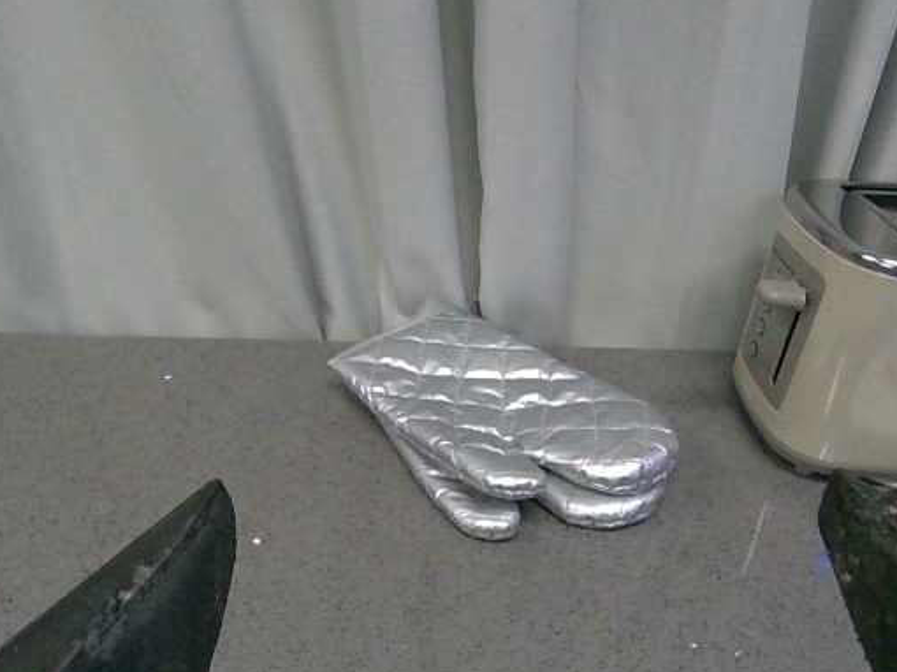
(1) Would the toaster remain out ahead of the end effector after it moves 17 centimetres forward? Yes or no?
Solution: yes
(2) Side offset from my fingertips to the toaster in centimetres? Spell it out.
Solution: right twenty-seven centimetres
